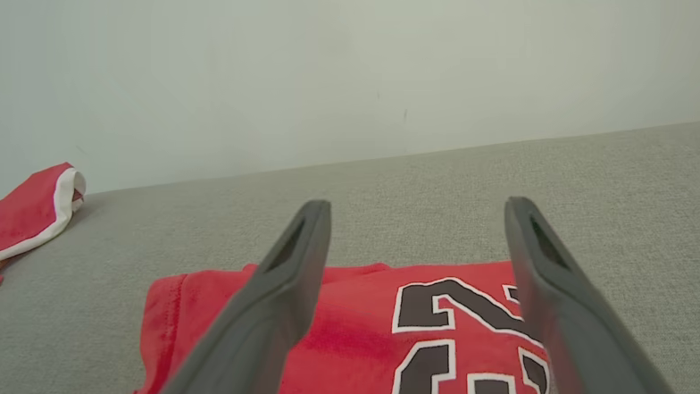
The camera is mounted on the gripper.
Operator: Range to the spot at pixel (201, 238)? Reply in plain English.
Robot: From the viewpoint of this photo, the spot at pixel (201, 238) is 41.4 cm away.
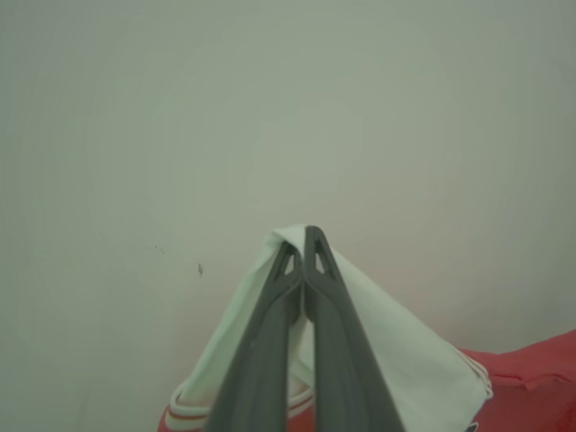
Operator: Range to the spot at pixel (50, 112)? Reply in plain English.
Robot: From the viewpoint of this photo, the spot at pixel (50, 112) is 17.7 cm away.
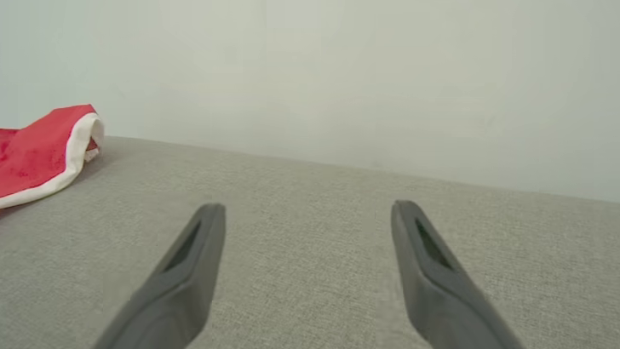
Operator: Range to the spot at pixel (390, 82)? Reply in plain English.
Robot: From the viewpoint of this photo, the spot at pixel (390, 82) is 49.0 cm away.
